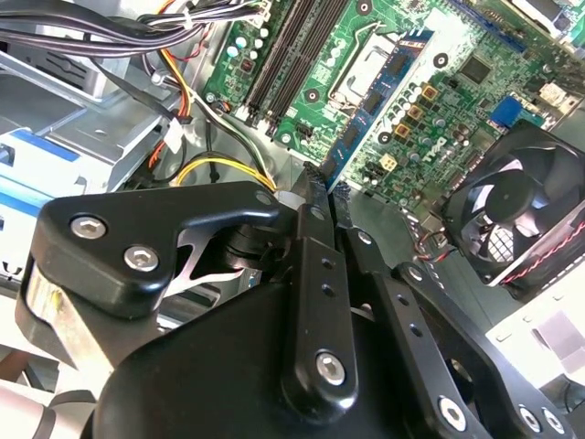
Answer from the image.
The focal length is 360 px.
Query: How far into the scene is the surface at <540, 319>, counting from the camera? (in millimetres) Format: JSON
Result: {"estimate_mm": 219}
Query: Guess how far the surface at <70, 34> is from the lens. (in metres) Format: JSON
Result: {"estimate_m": 0.217}
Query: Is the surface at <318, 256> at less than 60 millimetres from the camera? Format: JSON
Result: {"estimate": false}
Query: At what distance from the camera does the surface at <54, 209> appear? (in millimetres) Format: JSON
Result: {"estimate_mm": 73}
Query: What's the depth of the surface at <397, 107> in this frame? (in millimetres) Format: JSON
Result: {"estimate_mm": 304}
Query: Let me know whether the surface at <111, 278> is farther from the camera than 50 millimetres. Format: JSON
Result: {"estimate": true}
